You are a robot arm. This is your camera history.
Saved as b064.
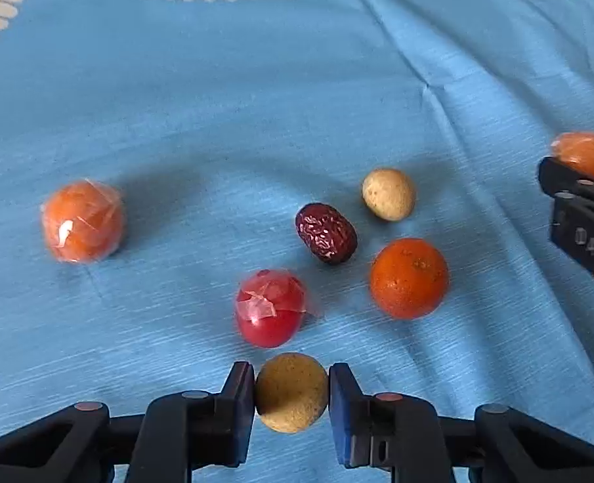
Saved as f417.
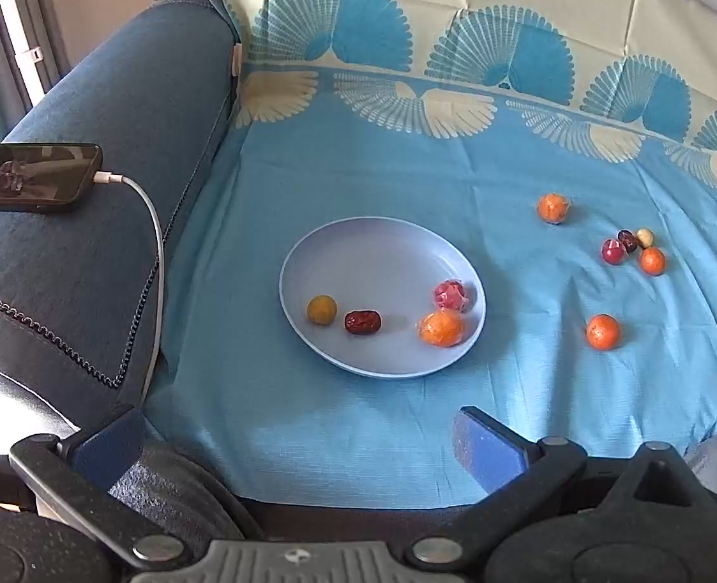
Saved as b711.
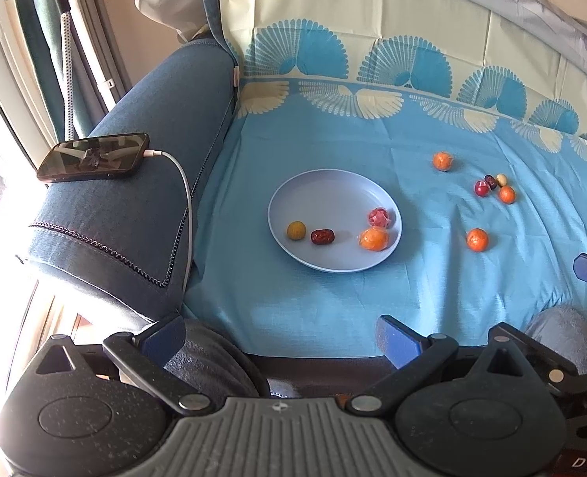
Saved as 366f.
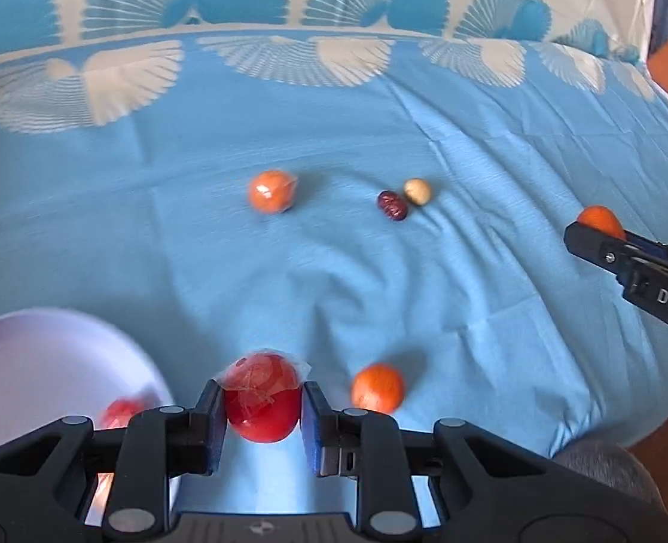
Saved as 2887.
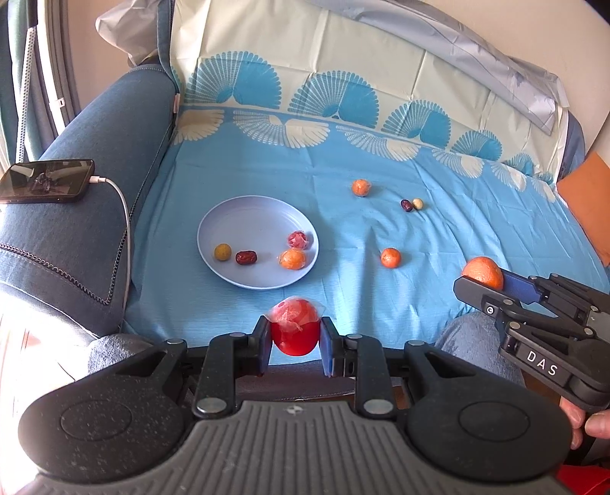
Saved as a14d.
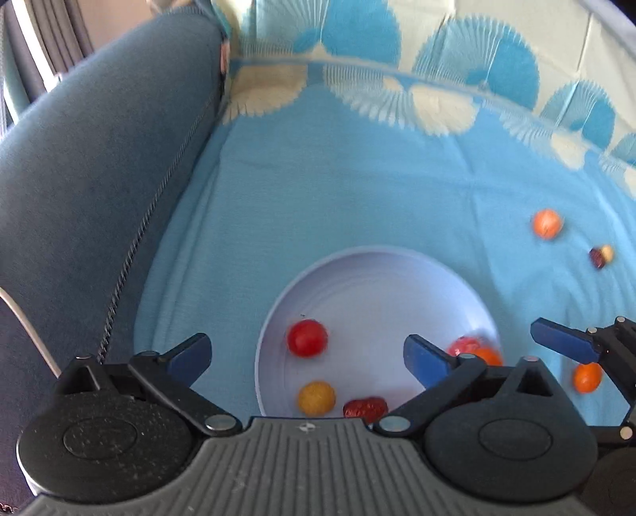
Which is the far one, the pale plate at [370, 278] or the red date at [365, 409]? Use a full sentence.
Of the two, the pale plate at [370, 278] and the red date at [365, 409], the farther is the pale plate.
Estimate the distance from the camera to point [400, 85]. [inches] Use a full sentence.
The photo places point [400, 85] at a depth of 16.0 inches.
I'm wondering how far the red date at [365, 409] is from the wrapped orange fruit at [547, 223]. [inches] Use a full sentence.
The distance from the wrapped orange fruit at [547, 223] to the red date at [365, 409] is 11.7 inches.
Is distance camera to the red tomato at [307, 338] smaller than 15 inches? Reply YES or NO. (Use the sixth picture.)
YES
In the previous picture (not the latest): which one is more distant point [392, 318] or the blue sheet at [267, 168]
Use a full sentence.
Looking at point [392, 318] and the blue sheet at [267, 168], the one further back is the blue sheet at [267, 168].
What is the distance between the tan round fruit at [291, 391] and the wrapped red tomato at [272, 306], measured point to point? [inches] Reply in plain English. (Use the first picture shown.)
Straight-line distance, the tan round fruit at [291, 391] to the wrapped red tomato at [272, 306]: 2.4 inches.
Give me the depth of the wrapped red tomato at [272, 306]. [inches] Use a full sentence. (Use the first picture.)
The range from the camera to the wrapped red tomato at [272, 306] is 7.5 inches.
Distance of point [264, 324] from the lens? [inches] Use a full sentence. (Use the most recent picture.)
The estimated depth of point [264, 324] from the camera is 8.0 inches.
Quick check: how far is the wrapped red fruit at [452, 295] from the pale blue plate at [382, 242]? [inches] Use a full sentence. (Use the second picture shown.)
The straight-line distance between the wrapped red fruit at [452, 295] and the pale blue plate at [382, 242] is 4.0 inches.
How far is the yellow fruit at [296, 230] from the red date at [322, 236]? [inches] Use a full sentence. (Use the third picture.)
Measured in 3D, the distance from the yellow fruit at [296, 230] to the red date at [322, 236] is 1.5 inches.
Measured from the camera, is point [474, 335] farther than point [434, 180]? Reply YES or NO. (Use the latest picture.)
NO
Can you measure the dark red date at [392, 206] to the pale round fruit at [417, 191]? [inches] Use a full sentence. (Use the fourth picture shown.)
The distance of the dark red date at [392, 206] from the pale round fruit at [417, 191] is about 1.4 inches.
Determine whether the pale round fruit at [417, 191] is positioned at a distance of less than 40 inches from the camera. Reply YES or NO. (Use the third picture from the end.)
YES
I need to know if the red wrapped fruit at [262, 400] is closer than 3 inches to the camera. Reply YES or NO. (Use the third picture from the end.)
NO
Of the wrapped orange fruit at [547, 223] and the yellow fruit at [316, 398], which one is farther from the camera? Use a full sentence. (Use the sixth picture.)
Of the yellow fruit at [316, 398] and the wrapped orange fruit at [547, 223], the one farther from the camera is the wrapped orange fruit.
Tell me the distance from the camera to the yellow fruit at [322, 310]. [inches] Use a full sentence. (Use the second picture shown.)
The scene depth at the yellow fruit at [322, 310] is 16.4 inches.
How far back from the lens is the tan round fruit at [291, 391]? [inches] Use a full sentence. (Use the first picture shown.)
The depth of the tan round fruit at [291, 391] is 5.3 inches.
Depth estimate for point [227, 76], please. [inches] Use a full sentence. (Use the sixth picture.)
The camera sees point [227, 76] at a depth of 14.8 inches.
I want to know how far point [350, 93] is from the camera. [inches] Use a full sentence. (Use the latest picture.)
Along the camera's viewing axis, point [350, 93] is 15.6 inches out.
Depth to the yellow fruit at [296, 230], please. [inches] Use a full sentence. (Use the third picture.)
Seen from the camera, the yellow fruit at [296, 230] lies at a depth of 15.7 inches.
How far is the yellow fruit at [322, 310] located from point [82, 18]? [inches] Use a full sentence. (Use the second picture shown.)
Taking depth into account, the yellow fruit at [322, 310] and point [82, 18] are 35.9 inches apart.
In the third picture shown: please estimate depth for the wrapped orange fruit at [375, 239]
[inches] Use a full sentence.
The scene depth at the wrapped orange fruit at [375, 239] is 15.1 inches.
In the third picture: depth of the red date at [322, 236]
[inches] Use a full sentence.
The camera's distance to the red date at [322, 236] comes out to 15.5 inches.
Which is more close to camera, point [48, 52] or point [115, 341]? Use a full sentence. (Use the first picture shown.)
Comparing point [48, 52] with point [115, 341], the nearer to the camera is point [115, 341].
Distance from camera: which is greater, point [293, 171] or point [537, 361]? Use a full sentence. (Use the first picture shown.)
Between point [537, 361] and point [293, 171], the one that lies farther from the camera is point [293, 171].
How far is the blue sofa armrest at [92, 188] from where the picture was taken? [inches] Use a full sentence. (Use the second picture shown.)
The blue sofa armrest at [92, 188] has a depth from the camera of 12.5 inches.
